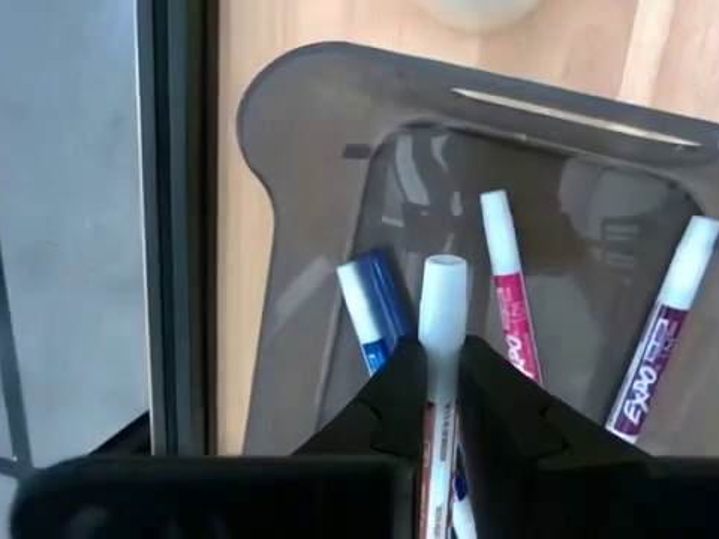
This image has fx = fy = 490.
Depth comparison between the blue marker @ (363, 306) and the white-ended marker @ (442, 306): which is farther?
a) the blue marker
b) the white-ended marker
a

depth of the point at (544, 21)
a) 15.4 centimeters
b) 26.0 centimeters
a

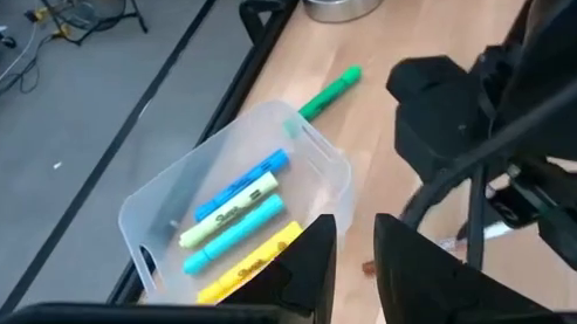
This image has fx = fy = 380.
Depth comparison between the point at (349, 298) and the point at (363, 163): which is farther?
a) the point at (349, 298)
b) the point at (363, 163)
b

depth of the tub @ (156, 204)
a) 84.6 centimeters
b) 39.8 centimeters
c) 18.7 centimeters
b

